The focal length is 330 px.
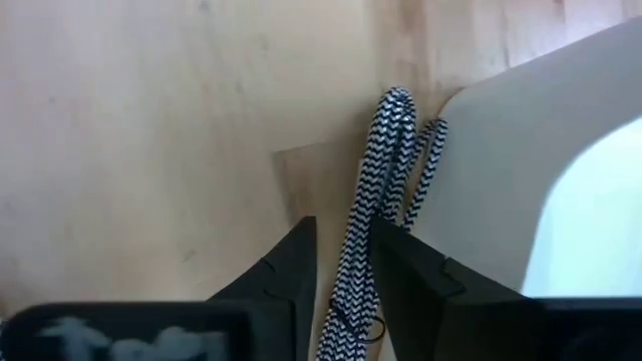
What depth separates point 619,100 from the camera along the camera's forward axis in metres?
0.07

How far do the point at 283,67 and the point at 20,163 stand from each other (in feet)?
0.27

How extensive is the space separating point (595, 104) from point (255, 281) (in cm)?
8.2

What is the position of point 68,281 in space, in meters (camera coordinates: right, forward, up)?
(-0.076, 0.098, -0.031)

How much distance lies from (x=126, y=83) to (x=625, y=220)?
201 mm

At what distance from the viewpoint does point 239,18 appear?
4.00 inches

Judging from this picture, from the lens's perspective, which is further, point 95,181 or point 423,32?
point 423,32

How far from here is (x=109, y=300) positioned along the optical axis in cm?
10.1

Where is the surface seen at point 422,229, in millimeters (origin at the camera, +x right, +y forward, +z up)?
(35, 111, -17)

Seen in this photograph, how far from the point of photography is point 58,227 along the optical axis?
0.10 meters

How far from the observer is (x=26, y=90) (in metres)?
0.09

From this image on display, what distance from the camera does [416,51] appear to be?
117mm

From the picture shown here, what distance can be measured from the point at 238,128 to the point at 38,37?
0.06m

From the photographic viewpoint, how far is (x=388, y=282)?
0.09m

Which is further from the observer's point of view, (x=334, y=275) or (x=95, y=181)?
(x=334, y=275)

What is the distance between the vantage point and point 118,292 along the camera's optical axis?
0.10 metres

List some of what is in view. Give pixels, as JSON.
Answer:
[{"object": "black-and-white braided usb cable", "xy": [359, 235]}]
